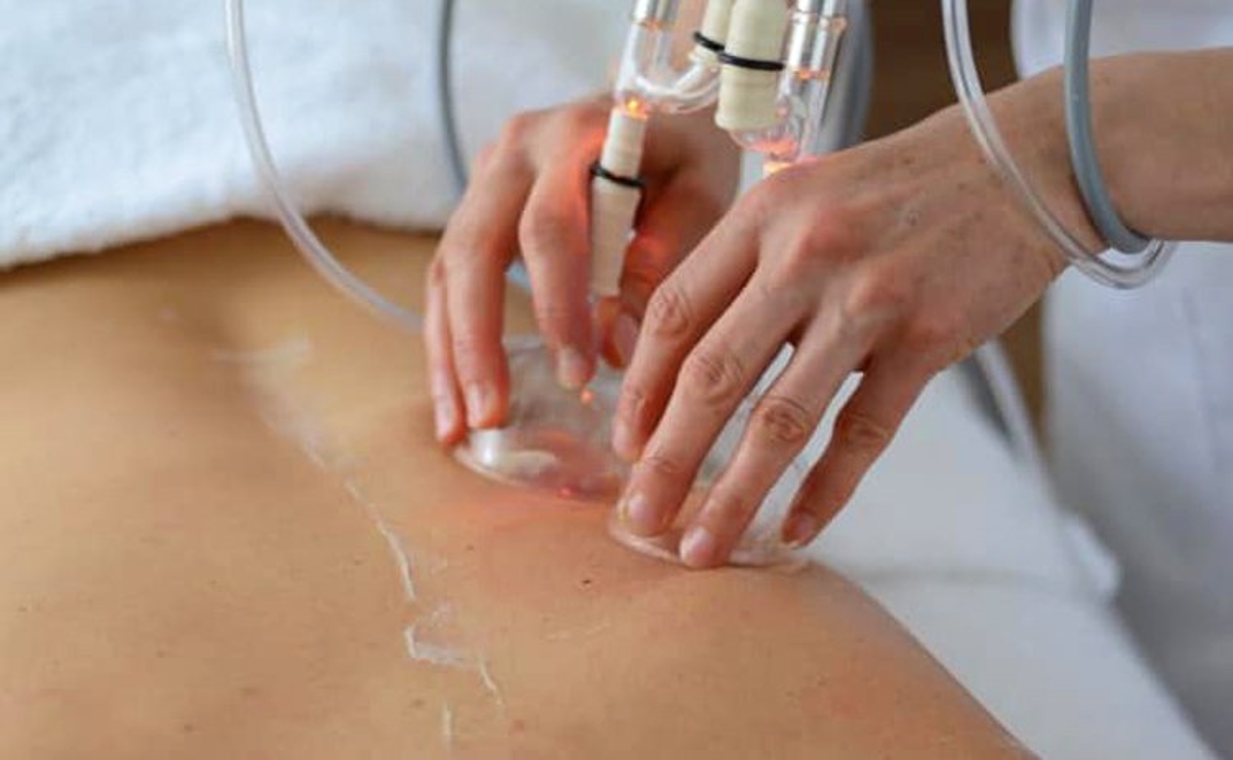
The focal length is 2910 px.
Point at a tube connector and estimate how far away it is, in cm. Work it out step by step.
Location: (615, 199)
Opposite edges: (602, 296), (627, 111)
Apparent span = √((627 − 602)² + (296 − 111)²) = 187 px
Physical span ≈ 5.4 cm
Depth = focal length × physical span / apparent span = 2910 × 5.4 / 187 = 84.0 cm
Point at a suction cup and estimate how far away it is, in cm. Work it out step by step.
Location: (551, 431)
Opposite edges: (507, 341), (615, 497)
Apparent span = √((615 − 507)² + (497 − 341)²) = 190 px
Physical span ≈ 5.6 cm
Depth = focal length × physical span / apparent span = 2910 × 5.6 / 190 = 85.8 cm
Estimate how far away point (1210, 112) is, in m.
0.756
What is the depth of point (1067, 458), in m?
1.038
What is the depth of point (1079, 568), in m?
0.918
